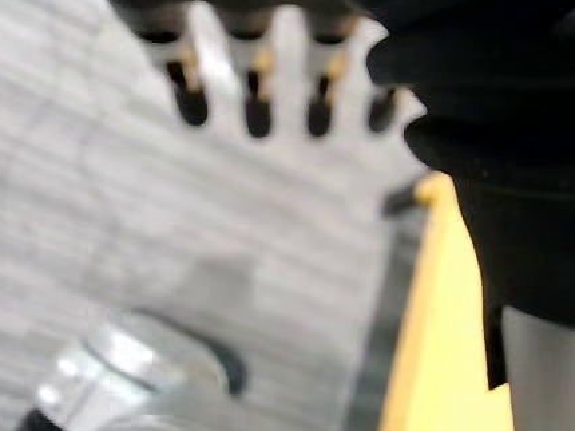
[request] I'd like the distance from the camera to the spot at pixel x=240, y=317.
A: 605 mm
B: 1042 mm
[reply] A
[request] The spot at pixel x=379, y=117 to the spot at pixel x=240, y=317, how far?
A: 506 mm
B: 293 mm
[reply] A
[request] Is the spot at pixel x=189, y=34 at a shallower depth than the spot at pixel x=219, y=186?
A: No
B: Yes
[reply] B
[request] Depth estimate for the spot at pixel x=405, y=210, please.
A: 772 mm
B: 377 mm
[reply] A
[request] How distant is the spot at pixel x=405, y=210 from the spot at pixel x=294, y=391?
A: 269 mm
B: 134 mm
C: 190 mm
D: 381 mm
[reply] D
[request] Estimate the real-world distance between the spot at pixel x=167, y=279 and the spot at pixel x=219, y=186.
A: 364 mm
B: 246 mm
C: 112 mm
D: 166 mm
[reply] D
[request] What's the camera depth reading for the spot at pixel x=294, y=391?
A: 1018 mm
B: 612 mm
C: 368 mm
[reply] B
